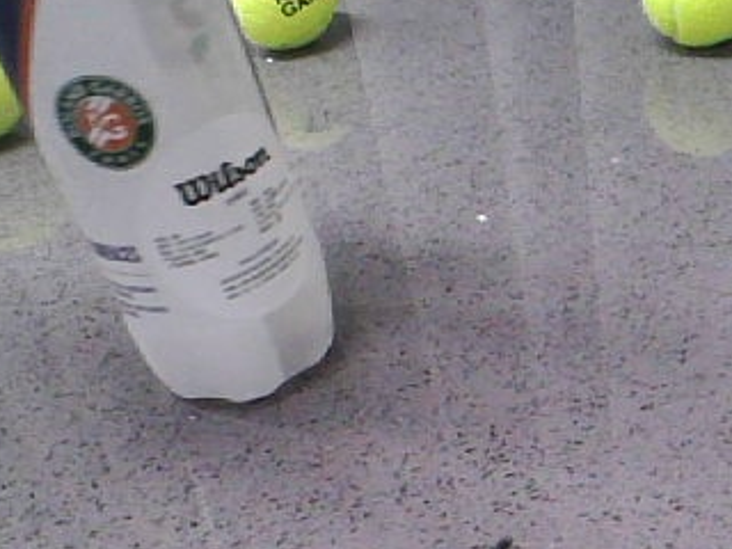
**Is pixel 582,337 nearer to the camera than pixel 225,104, or the other way round?**
pixel 225,104

**Pixel 122,186 is how far from the camera?**
34.0 cm

**Which would the camera see as farther away: pixel 435,149 or pixel 229,67?**
pixel 435,149

**Estimate how far from the lens pixel 142,293 is.**
36.4 cm

**Estimate depth: pixel 449,403.**
37.3 cm

**what's the real distance pixel 225,104 to pixel 122,186**
3.9 cm

**What is the true 3D distance from pixel 142,293 to pixel 449,403?**
10.5 cm

